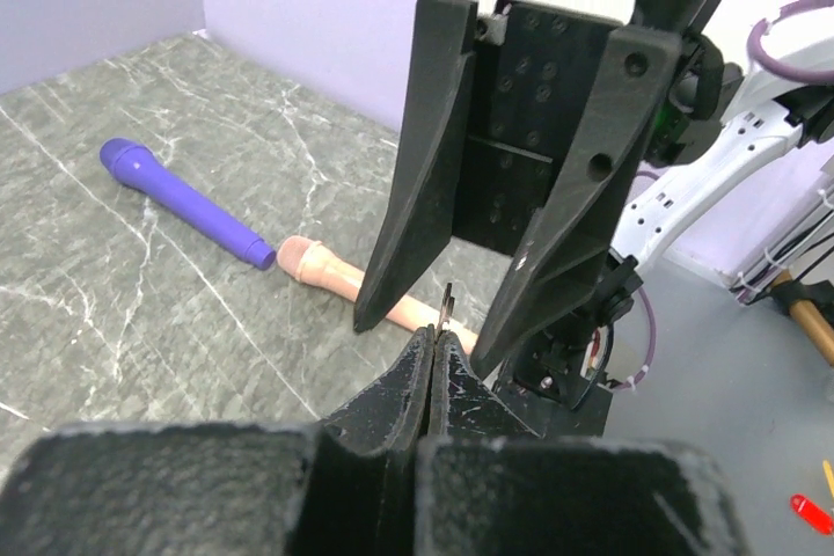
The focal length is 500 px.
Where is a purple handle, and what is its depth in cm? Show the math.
Position in the image: (127, 159)
Opposite edges: (105, 142), (265, 268)
Size in pixels = sqrt((265 - 105)**2 + (268 - 142)**2) = 204 px
Real size ~ 23.5 cm
Distance = focal length * real size / size in pixels = 500 * 23.5 / 204 = 57.6 cm
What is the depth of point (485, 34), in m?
0.183
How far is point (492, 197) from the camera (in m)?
0.213
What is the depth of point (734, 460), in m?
0.560
